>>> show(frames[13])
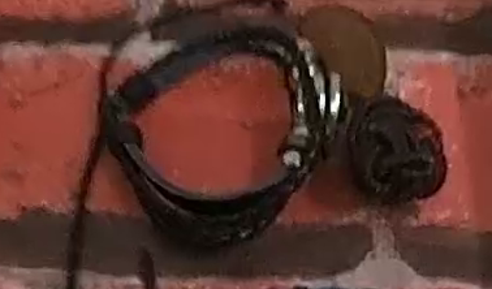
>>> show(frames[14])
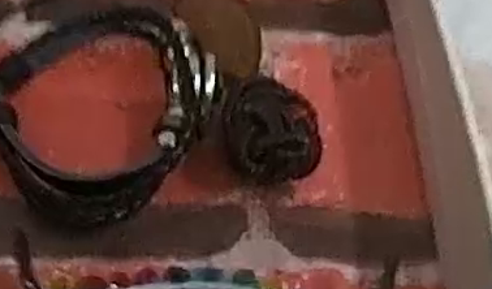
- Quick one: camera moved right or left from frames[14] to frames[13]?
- Left.
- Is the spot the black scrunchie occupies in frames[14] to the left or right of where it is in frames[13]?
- Left.
